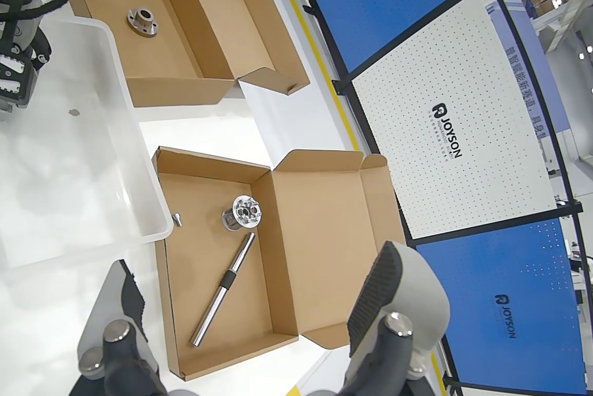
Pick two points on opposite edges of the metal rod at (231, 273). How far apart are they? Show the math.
Physical size ≈ 21.2 cm
Endpoints: (193, 345), (253, 232)
Apparent size = √((253 − 193)² + (345 − 232)²) = 128 px
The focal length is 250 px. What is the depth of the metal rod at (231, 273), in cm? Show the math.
Distance from the camera = focal length × physical size ÷ apparent size = 250 × 21.2 ÷ 128 = 41.4 cm
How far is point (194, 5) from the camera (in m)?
0.45
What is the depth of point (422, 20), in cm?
149.0
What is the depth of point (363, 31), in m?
1.73
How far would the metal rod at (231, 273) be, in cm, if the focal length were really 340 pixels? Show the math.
Distance from the camera = focal length × physical size ÷ apparent size = 340 × 21.2 ÷ 128 = 56.3 cm
